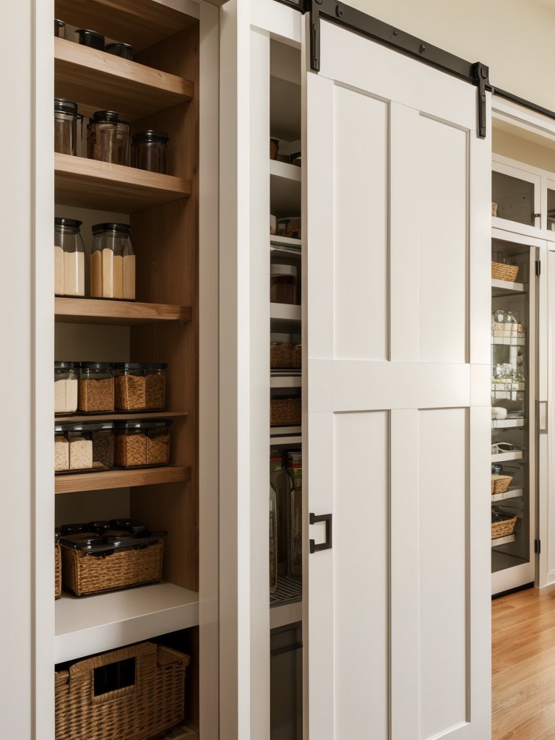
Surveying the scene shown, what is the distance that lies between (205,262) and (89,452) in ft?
1.64

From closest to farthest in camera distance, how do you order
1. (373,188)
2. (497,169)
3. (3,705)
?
(3,705) → (373,188) → (497,169)

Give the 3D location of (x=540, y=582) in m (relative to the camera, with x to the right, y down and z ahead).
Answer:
(1.47, 1.18, 3.65)

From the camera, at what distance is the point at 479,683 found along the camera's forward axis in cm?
194

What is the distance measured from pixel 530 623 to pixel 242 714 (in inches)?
89.3

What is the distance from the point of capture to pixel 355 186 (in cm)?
163

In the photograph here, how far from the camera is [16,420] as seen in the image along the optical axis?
3.74 ft

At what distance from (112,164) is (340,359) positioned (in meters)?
0.69

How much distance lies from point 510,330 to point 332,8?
2430mm

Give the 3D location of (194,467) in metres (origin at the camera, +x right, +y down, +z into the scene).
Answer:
(-0.20, 0.23, 1.56)

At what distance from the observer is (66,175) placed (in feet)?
4.46

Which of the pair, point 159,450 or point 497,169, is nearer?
point 159,450

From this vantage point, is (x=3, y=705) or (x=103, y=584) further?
(x=103, y=584)

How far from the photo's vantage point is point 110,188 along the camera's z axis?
4.84ft

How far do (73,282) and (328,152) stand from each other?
0.67 m

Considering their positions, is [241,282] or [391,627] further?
[391,627]

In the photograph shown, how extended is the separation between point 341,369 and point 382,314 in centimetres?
22

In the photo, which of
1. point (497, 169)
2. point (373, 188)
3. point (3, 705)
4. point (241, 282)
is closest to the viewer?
point (3, 705)

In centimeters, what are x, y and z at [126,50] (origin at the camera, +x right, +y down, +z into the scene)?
(-35, -73, 150)

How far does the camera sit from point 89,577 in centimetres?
148

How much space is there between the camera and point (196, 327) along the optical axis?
153 centimetres

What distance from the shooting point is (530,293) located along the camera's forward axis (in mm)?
3664

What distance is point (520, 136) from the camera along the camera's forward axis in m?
3.52
